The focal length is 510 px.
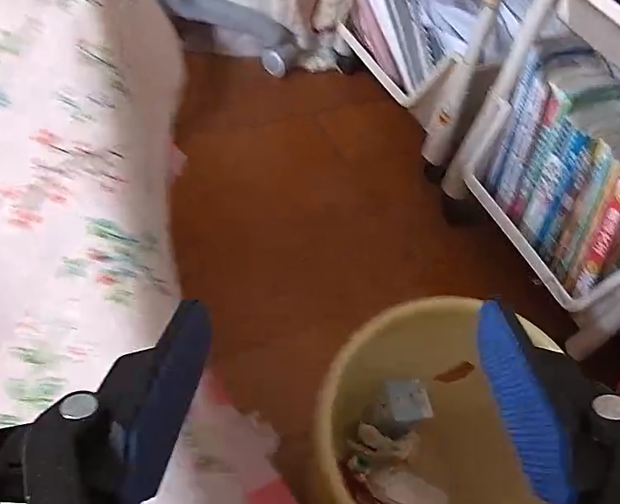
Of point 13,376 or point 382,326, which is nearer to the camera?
point 13,376

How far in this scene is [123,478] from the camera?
0.068m

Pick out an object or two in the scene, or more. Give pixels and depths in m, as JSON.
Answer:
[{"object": "pale yellow trash bin", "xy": [344, 383], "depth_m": 0.362}]

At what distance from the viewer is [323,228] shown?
2.451ft

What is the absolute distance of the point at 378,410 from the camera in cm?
48.0

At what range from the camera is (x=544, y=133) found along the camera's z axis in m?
0.594

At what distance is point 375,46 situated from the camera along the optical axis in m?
0.757

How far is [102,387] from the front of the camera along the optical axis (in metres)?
0.085

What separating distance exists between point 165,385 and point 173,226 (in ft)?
2.128

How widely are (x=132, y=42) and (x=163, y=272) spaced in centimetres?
17.1

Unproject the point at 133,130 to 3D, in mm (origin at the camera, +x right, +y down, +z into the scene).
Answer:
(-83, -54, 222)

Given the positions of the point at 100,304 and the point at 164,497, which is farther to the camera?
the point at 100,304

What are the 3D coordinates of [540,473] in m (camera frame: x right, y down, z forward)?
(0.039, 0.040, 0.076)

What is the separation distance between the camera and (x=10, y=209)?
178mm

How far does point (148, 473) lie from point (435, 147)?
2.482 feet

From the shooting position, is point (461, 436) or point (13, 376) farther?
point (461, 436)

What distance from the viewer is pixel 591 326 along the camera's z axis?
0.578 metres

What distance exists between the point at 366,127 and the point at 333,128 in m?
0.061
